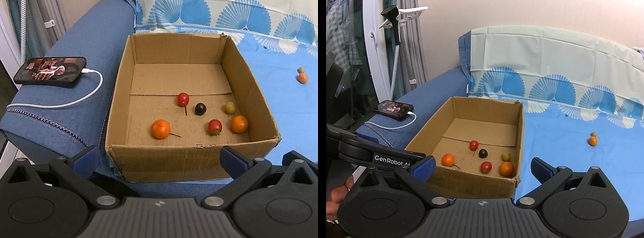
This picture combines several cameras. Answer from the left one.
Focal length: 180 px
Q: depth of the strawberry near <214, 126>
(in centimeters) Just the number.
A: 36.3
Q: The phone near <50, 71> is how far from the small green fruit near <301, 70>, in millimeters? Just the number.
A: 787
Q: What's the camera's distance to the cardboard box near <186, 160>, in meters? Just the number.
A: 0.274
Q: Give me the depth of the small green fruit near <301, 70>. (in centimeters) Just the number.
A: 54.4
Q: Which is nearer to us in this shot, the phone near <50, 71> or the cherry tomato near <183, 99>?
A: phone
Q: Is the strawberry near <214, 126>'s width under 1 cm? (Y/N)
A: N
